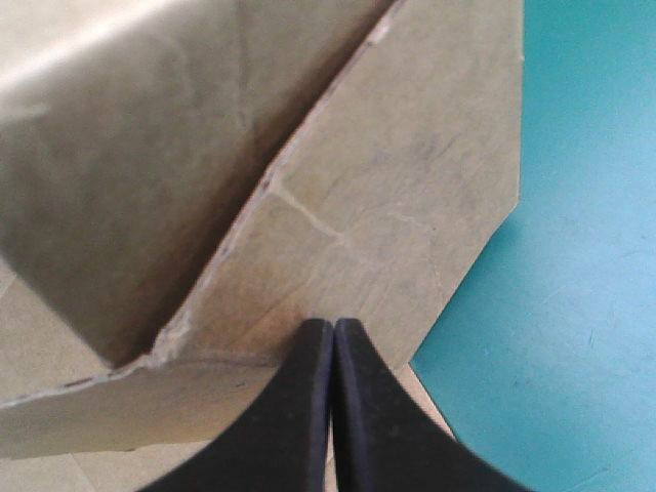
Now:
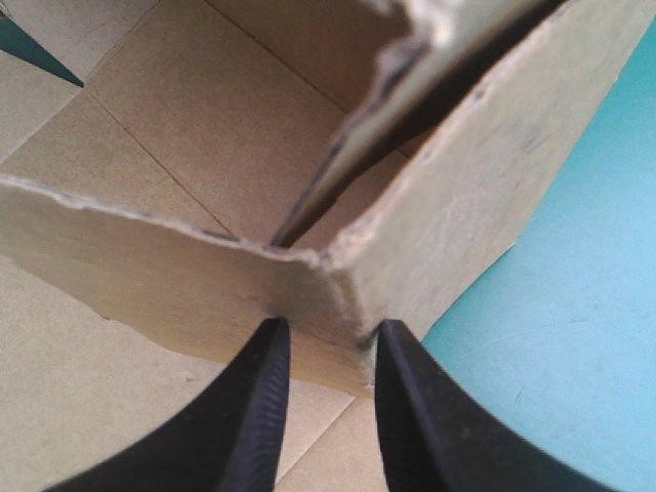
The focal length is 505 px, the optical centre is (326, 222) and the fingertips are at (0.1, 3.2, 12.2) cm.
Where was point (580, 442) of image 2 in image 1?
out of view
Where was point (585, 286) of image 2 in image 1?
[627, 219]
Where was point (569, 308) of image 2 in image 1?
[617, 244]
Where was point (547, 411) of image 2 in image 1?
[622, 348]
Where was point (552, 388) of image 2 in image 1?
[621, 325]
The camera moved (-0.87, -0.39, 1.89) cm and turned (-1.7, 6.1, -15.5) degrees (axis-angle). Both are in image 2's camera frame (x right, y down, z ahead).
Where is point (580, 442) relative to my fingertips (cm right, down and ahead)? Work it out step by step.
In image 1: out of view, so can't triangulate
Depth ~ 22.5 cm
Right of the camera ~ 11.2 cm
Down from the camera ~ 9.7 cm
From the fingertips = (right, down, depth) - fingertips = (11.2, 9.7, 22.5) - (0.1, 3.2, 12.2) = (11.1, 6.5, 10.3) cm
Between the fingers? no
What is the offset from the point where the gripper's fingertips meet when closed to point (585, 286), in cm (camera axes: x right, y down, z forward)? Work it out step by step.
In image 1: (627, 219)
Lens distortion: small
Corrected for the turn = (627, 219) rotated by (1.7, -6.1, 15.5) degrees = (551, 274)
Disparity in x = 551 - 585 = -34 px
Pixels from centre = 551 - 326 = 225 px
Depth = (focal length * move right - pixels from centre * move ahead) / disparity = (505 * (-0.87) - 225 * 1.89) / (-34) = (-439.35 - 425.25) / (-34) = -864.6 / (-34) = 25.4 cm
Right of the camera = (x - centre x) * depth / focal length = (585 - 326) * 25.4 / 505 = 13.0 cm
Down from the camera = (y - centre y) * depth / focal length = (286 - 222) * 25.4 / 505 = 3.2 cm
From the fingertips = (right, down, depth) - fingertips = (13.0, 3.2, 25.4) - (0.1, 3.2, 12.2) = (12.9, 0.0, 13.2) cm
Between the fingers? no
